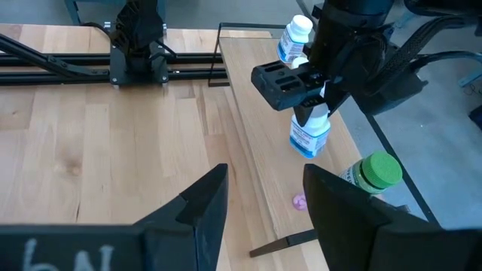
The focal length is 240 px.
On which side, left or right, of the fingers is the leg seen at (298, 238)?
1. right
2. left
1. right
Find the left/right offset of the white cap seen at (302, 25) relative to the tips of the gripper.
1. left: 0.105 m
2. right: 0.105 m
2. right: 0.105 m
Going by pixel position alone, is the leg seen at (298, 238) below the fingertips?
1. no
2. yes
2. yes
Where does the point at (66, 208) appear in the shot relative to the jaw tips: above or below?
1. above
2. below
2. below
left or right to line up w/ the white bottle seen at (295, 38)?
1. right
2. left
1. right
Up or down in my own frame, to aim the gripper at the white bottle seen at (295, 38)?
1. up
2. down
1. up
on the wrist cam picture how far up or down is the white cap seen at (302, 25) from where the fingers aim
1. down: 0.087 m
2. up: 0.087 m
2. up: 0.087 m
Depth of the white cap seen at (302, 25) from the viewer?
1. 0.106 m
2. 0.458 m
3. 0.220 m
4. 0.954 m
2. 0.458 m
